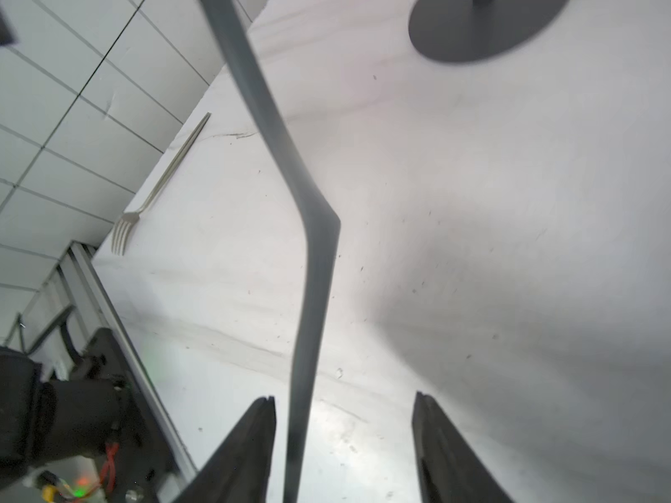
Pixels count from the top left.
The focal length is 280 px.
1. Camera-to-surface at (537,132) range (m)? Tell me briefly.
It's roughly 0.207 m from the lens.
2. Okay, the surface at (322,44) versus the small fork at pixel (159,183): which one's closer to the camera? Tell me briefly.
Closer: the surface at (322,44)
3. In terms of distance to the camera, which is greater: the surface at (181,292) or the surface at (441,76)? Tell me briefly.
The surface at (181,292) sits farther back.
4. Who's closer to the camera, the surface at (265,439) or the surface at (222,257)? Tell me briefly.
The surface at (265,439) is nearer.
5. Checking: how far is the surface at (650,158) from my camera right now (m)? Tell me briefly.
Maybe 0.172 m.
